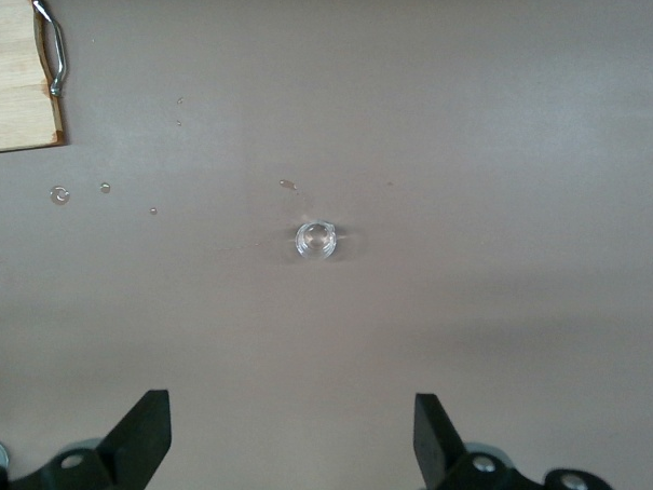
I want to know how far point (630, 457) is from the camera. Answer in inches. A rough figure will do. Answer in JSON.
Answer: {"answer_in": 24}
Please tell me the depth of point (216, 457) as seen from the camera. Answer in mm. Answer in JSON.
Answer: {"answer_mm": 612}
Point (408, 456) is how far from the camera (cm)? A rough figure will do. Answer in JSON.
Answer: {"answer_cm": 61}
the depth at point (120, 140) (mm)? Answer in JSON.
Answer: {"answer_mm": 551}
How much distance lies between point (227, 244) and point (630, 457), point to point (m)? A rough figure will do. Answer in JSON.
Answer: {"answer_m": 0.66}
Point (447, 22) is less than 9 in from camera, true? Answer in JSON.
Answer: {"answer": false}
